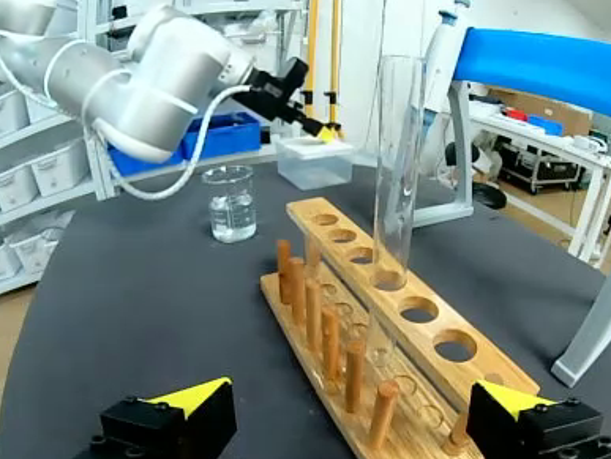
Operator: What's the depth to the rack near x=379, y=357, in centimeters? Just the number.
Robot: 21.1
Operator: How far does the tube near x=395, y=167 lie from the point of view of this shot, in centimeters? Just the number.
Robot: 15.3
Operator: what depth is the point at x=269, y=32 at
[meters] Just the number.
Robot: 1.494
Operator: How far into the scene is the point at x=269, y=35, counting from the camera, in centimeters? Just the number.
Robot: 151.5
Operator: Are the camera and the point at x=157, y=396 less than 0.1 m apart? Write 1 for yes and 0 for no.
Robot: 0
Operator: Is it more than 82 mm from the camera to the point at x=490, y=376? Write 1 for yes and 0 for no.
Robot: 1
